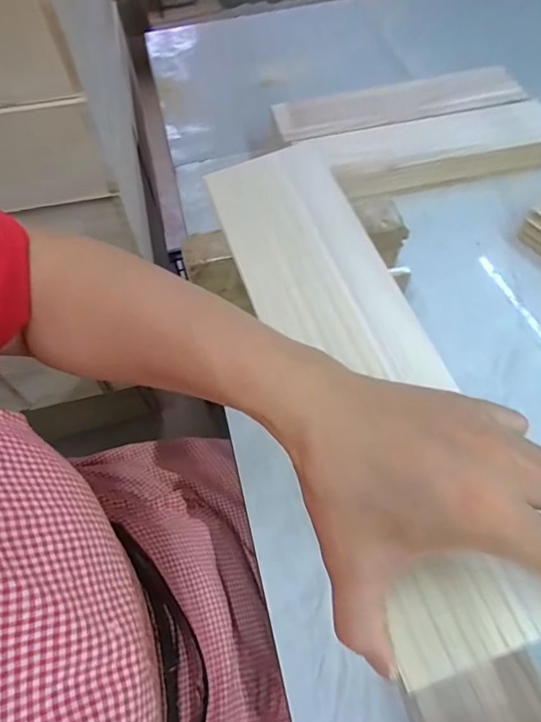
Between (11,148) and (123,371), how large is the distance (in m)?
0.26

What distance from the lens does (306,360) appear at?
0.22 meters

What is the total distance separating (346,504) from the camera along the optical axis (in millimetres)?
194

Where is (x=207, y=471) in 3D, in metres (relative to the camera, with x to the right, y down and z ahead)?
(-0.070, 0.123, 0.524)

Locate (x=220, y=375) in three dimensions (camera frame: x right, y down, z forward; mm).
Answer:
(-25, 7, 231)

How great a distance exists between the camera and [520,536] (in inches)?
6.96

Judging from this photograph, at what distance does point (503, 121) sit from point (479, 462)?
59.1 cm

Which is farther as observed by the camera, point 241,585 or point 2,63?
point 241,585

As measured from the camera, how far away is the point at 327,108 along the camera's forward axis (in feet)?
2.09

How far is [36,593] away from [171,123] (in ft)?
2.32

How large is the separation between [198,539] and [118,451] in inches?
5.85

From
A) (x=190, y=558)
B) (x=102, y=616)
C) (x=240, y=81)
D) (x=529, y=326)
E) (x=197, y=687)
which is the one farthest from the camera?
(x=240, y=81)

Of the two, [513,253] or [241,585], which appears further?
[513,253]

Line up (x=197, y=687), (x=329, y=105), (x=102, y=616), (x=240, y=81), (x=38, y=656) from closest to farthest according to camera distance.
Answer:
1. (x=38, y=656)
2. (x=102, y=616)
3. (x=197, y=687)
4. (x=329, y=105)
5. (x=240, y=81)

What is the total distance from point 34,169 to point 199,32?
62.6 centimetres

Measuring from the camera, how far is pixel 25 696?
0.566ft

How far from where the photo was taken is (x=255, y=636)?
1.348ft

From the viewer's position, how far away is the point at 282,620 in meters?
0.37

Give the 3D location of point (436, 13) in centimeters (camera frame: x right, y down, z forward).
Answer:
(31.0, -64.5, 87.9)

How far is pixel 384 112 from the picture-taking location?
629 millimetres

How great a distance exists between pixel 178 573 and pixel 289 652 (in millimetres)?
106

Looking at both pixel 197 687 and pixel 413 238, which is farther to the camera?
pixel 413 238

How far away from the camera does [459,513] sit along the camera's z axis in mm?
180
